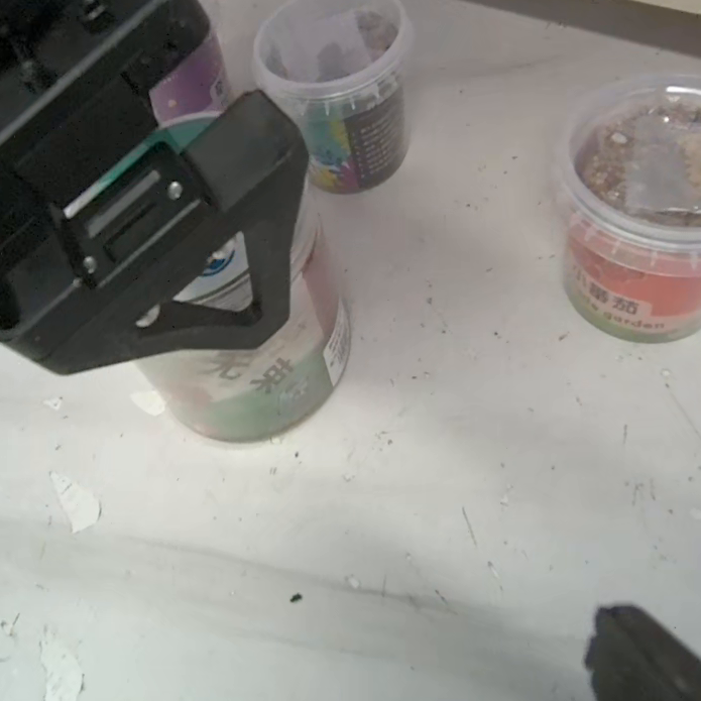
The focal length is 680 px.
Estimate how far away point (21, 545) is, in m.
0.264
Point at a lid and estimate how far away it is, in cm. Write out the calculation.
Position in the image: (333, 37)
Edge pixels: (254, 63), (409, 19)
Apparent span = sqrt((409 - 254)^2 + (63 - 19)^2) = 161 px
True span ≈ 6.7 cm
Distance = focal length * true span / apparent span = 680 * 6.7 / 161 = 28.3 cm
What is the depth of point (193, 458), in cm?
26.6
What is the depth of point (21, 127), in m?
0.122
